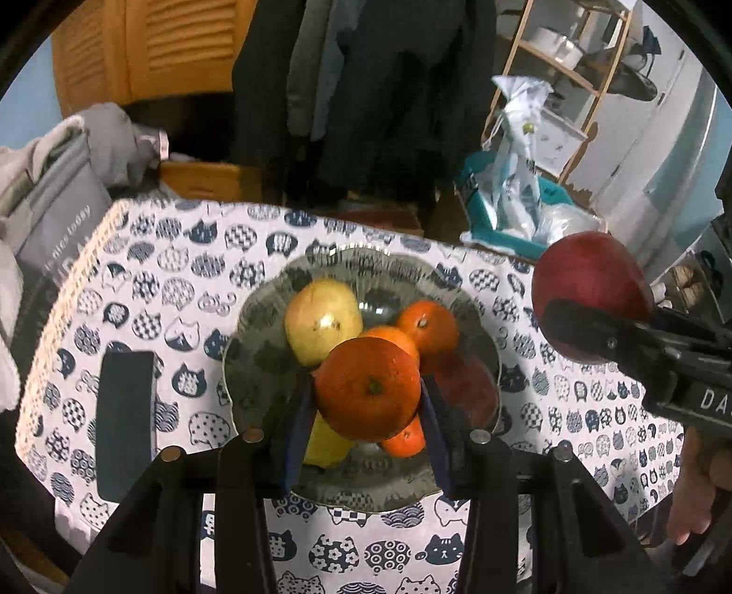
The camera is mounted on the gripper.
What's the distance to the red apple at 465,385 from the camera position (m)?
Approximately 0.213 metres.
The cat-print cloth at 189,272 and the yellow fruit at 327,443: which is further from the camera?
The cat-print cloth.
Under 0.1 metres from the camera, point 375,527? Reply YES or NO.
NO.
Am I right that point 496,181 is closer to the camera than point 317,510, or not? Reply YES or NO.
NO.
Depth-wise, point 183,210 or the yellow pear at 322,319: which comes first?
The yellow pear at 322,319.
